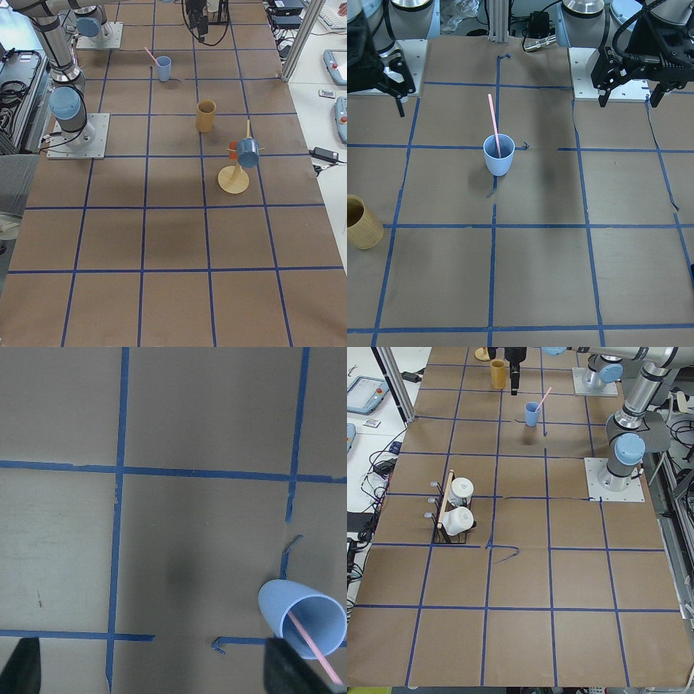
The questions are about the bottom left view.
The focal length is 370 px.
sideways alignment to the cup at (x=303, y=618) - 9 inches to the right.
forward gripper travel left to the cup at (x=303, y=618) - 13 inches.
